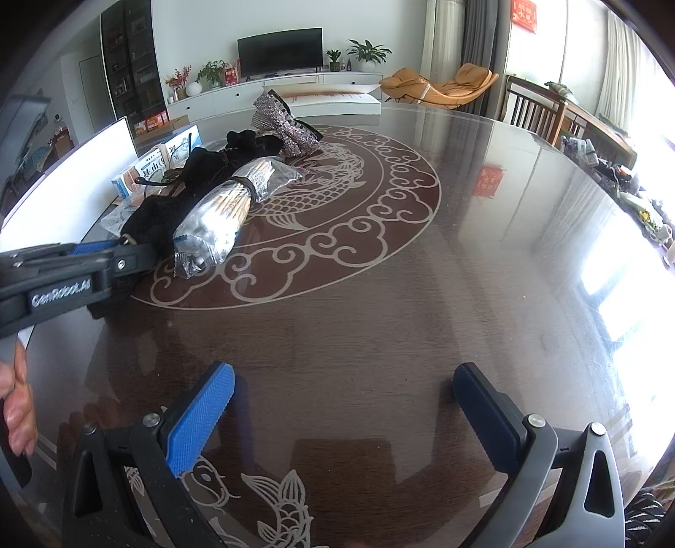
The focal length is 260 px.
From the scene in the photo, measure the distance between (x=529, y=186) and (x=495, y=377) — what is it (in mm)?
279

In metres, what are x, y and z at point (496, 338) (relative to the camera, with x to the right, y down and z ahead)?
(0.091, 0.028, 0.131)

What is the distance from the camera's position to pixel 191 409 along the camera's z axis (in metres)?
0.073

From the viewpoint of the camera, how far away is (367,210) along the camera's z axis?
20.0 centimetres

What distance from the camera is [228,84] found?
6.267 ft

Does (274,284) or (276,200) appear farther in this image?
(276,200)

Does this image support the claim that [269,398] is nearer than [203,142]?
Yes

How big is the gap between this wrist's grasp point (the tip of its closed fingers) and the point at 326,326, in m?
0.021

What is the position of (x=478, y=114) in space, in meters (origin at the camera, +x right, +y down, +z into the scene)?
(1.298, -1.665, 1.791)

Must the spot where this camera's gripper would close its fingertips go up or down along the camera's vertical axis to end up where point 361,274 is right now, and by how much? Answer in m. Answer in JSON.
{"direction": "up", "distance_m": 0.046}

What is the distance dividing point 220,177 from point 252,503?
0.758 ft

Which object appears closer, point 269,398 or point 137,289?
point 269,398

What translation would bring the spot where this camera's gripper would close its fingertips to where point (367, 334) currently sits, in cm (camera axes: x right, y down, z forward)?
(1.3, -1.3, 0.5)

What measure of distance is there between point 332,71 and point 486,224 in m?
2.900

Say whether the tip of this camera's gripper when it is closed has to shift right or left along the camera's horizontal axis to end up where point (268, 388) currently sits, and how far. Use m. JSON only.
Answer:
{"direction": "left", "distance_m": 0.036}

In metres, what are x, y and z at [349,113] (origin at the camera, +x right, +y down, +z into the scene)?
(0.014, -0.316, 0.387)

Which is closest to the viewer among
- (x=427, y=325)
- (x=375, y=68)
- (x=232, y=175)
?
(x=427, y=325)

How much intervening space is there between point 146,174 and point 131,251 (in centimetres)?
19.1

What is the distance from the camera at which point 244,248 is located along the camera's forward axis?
175 millimetres

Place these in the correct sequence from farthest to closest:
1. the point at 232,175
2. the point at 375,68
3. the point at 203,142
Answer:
the point at 375,68 > the point at 203,142 > the point at 232,175

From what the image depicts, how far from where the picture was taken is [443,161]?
0.268 m

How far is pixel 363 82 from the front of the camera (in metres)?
2.022

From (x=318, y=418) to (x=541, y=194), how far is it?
13.70 inches

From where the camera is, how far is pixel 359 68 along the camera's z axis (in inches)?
77.72

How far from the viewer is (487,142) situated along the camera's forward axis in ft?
1.120

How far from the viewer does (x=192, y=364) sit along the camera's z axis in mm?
122

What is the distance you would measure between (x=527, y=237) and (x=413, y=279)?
134mm
